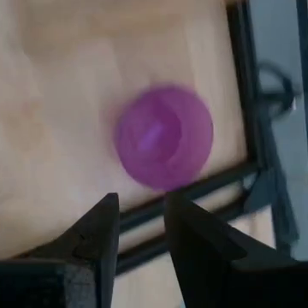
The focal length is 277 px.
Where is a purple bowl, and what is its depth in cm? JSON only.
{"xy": [164, 146], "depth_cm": 35.3}
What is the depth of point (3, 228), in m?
0.314
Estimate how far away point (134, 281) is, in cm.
37.4
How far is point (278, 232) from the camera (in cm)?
45.9
